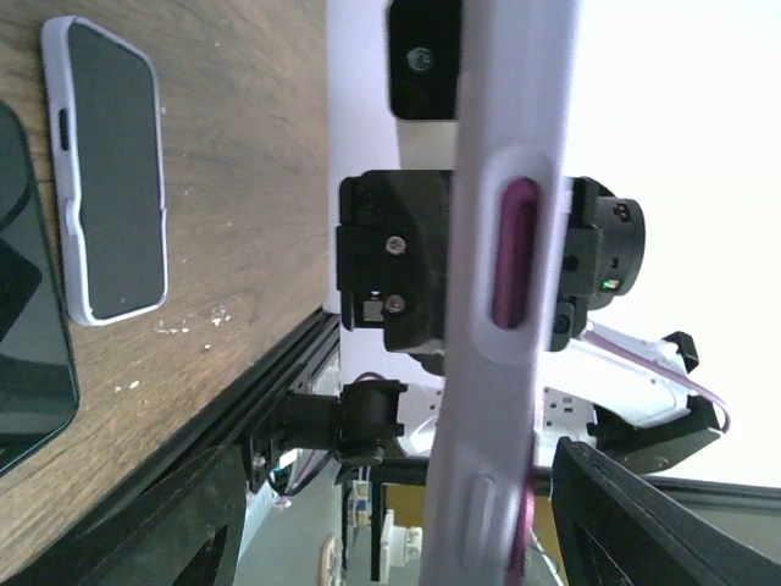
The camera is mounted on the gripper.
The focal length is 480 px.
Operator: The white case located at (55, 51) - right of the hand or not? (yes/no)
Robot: no
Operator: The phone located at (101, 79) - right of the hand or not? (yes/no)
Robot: no
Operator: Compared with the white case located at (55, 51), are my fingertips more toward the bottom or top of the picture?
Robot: bottom
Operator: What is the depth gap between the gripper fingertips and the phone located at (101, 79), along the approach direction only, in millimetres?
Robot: about 197 millimetres
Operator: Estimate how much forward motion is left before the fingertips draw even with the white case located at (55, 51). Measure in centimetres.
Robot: about 17.6 centimetres
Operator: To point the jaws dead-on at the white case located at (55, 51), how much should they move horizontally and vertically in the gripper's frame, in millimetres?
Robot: 159 millimetres left and 82 millimetres up
